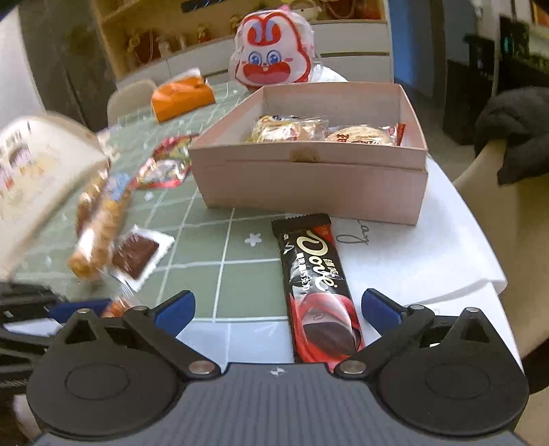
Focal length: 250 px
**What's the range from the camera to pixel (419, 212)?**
approx. 7.1 inches

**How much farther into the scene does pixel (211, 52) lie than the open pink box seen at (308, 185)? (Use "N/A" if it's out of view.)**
approx. 37.3 inches

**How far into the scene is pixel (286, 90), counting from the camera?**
approx. 12.8 inches

